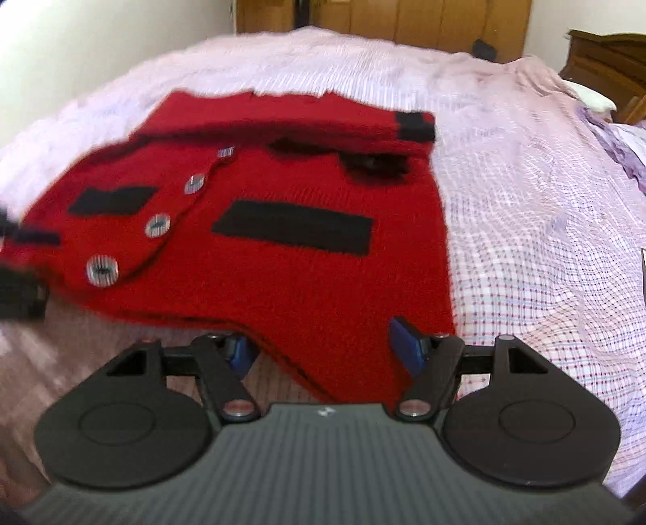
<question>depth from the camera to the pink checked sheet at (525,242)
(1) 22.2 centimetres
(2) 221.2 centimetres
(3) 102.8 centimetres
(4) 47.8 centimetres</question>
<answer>(1)</answer>
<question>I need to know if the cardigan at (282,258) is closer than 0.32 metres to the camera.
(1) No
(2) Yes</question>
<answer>(2)</answer>
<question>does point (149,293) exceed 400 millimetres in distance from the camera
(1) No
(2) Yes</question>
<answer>(1)</answer>
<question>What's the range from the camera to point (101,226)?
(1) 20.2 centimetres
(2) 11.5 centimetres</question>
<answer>(1)</answer>
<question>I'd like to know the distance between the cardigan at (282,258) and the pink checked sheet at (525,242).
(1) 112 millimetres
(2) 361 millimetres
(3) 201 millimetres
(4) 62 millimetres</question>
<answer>(3)</answer>
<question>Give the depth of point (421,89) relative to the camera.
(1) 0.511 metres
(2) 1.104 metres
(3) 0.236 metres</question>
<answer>(1)</answer>
